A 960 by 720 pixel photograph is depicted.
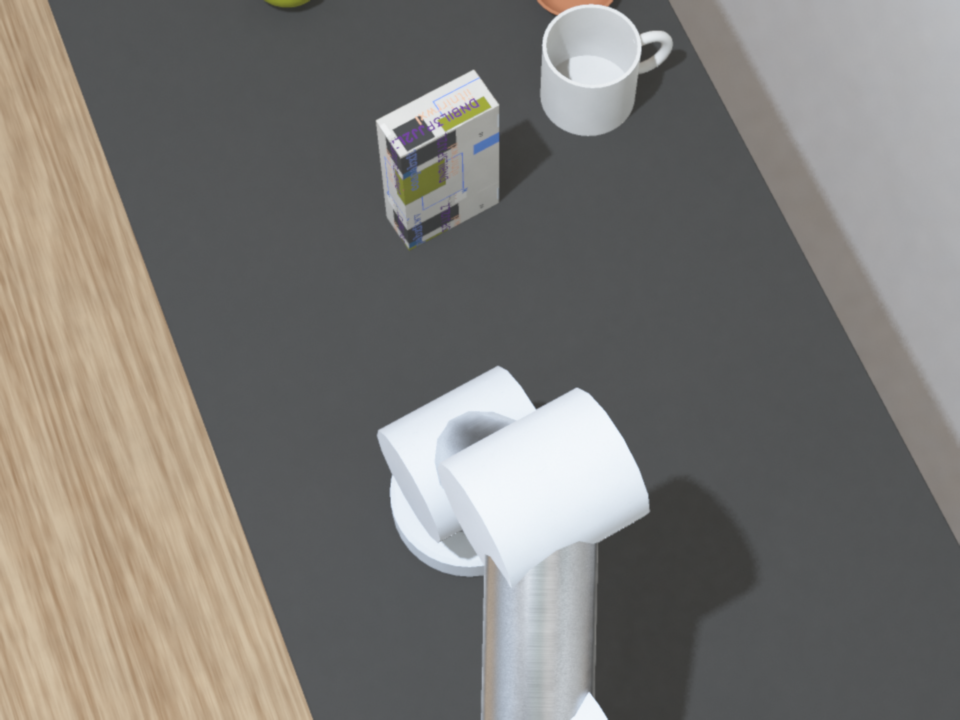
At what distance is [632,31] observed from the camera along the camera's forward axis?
1666 millimetres

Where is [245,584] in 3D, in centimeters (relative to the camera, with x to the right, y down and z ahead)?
(-30.8, 29.5, 240.5)

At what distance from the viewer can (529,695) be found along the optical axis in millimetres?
1232

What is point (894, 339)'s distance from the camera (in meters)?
2.302

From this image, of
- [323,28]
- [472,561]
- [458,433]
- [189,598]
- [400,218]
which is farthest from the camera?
[189,598]

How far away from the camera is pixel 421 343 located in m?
1.629

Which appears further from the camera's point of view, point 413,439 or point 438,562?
point 438,562

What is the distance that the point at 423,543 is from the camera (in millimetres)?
1518

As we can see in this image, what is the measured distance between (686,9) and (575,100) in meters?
1.013

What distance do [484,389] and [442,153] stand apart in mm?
228

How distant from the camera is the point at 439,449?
1399mm

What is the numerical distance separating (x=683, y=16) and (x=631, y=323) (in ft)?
3.666

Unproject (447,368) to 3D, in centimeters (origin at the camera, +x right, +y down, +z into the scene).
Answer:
(-2.9, 0.8, 161.9)

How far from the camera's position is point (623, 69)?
1734 millimetres

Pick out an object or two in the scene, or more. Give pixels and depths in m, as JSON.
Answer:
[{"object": "box", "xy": [440, 159], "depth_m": 1.553}]

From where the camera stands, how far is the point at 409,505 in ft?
5.023

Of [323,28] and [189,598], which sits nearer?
[323,28]

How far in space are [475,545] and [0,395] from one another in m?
1.397
